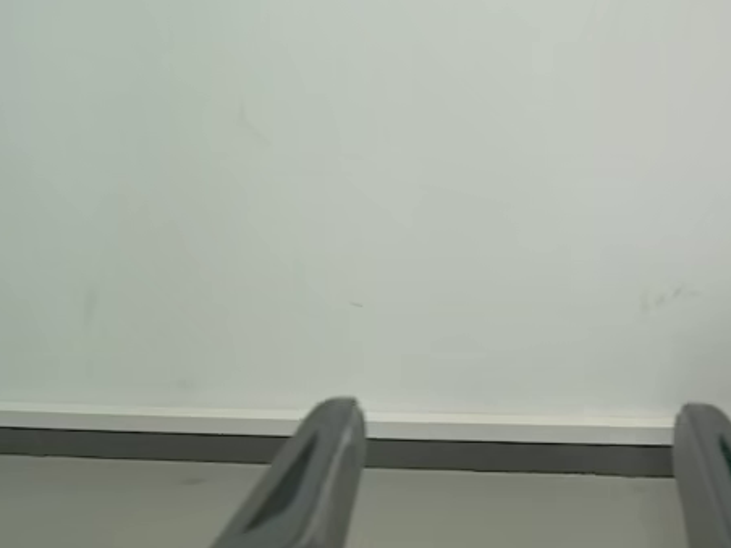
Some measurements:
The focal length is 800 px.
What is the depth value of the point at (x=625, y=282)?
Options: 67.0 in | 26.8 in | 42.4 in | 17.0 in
26.8 in
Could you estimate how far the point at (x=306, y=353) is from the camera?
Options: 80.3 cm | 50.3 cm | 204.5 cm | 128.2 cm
80.3 cm
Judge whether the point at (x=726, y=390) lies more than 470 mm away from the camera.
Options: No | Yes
Yes
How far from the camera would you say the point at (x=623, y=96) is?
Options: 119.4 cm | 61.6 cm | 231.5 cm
61.6 cm
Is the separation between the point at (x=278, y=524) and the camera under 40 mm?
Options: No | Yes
No
